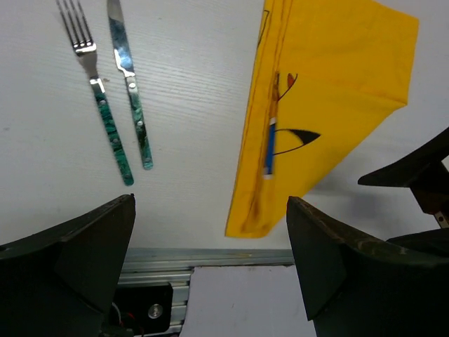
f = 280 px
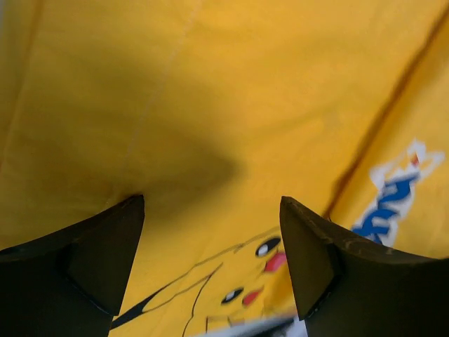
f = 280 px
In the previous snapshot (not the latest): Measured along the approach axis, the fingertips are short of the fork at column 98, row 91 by 0.193 metres.
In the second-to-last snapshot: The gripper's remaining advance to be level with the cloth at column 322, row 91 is 0.286 metres.
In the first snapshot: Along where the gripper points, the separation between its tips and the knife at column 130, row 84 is 0.210 metres.
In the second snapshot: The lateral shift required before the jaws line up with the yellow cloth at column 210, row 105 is 0.001 metres to the right.
